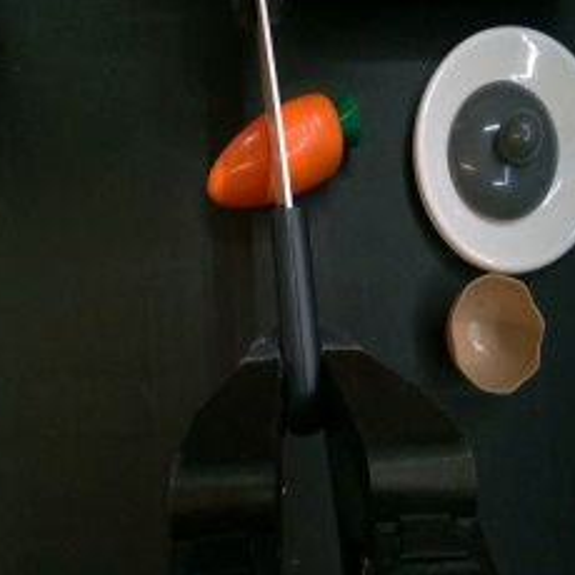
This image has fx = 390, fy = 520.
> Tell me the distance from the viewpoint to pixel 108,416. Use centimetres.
21.2cm
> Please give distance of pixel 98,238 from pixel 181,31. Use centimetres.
10.5cm
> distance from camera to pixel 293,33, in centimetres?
23.2cm
